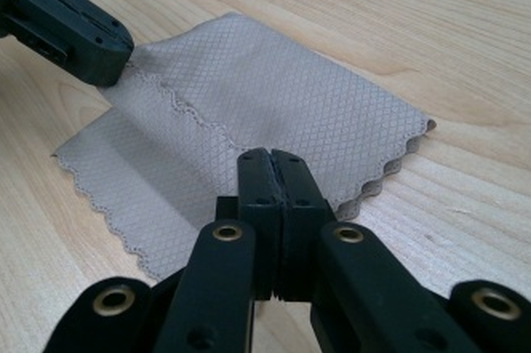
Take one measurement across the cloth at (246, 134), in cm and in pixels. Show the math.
Actual span: about 12.7 cm
Edges: (141, 266), (312, 53)
Span in pixels = sqrt((312 - 141)^2 + (266 - 53)^2) = 273 px
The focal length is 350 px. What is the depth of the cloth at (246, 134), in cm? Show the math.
Depth = focal length * actual span / span in pixels = 350 * 12.7 / 273 = 16.3 cm
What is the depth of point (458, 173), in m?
0.140
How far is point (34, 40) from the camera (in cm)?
12.8
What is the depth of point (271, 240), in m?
0.077
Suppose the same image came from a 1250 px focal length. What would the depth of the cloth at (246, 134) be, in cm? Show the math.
Depth = focal length * actual span / span in pixels = 1250 * 12.7 / 273 = 58.2 cm
